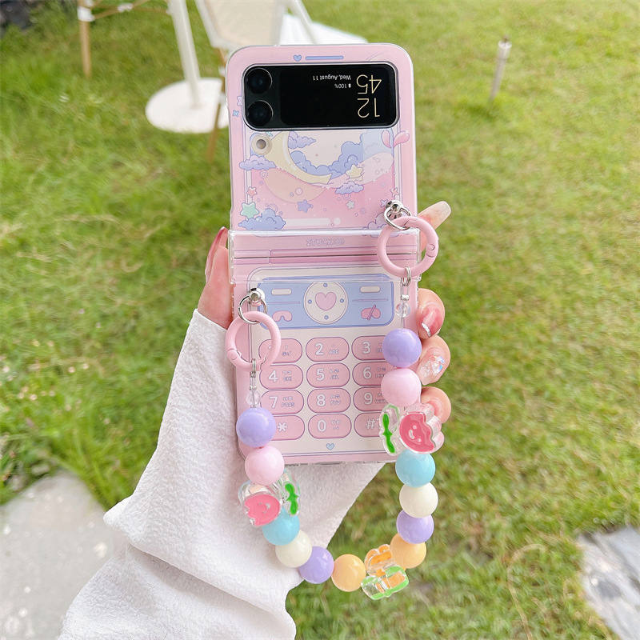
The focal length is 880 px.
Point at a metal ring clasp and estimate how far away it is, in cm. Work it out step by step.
Pixel: (428, 250)
Opposite edges: (380, 263), (434, 231)
Span in pixels = sqrt((434 - 380)^2 + (263 - 231)^2) = 63 px
True span: about 2.5 cm
Depth = focal length * true span / span in pixels = 880 * 2.5 / 63 = 34.9 cm
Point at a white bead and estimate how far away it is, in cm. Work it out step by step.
Pixel: (418, 500)
Opposite edges: (400, 499), (437, 501)
Span in pixels = sqrt((437 - 400)^2 + (501 - 499)^2) = 37 px
True span: about 1.5 cm
Depth = focal length * true span / span in pixels = 880 * 1.5 / 37 = 35.7 cm
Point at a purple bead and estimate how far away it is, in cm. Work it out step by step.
Pixel: (318, 566)
Opposite edges: (308, 582), (326, 550)
Span in pixels = sqrt((326 - 308)^2 + (582 - 550)^2) = 37 px
True span: about 1.5 cm
Depth = focal length * true span / span in pixels = 880 * 1.5 / 37 = 35.7 cm
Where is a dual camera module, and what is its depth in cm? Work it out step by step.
Pixel: (258, 88)
Opposite edges: (258, 67), (259, 126)
Span in pixels = sqrt((259 - 258)^2 + (126 - 67)^2) = 59 px
True span: about 2.4 cm
Depth = focal length * true span / span in pixels = 880 * 2.4 / 59 = 35.8 cm
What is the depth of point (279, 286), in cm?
35.2
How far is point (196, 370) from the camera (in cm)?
34.9
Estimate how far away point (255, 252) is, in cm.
34.6
